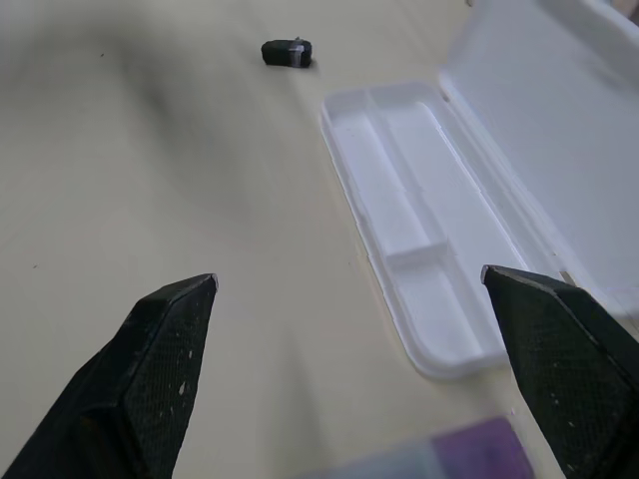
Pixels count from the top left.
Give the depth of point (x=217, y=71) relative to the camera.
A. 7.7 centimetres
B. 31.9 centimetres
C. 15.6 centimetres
B.
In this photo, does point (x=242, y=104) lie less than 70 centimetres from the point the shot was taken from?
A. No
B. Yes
B.
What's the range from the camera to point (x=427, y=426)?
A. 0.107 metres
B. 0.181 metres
B.
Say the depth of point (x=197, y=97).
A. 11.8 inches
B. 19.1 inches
A.
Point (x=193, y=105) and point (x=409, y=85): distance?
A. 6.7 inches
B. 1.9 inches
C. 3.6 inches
A.
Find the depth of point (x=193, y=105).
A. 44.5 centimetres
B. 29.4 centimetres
B.
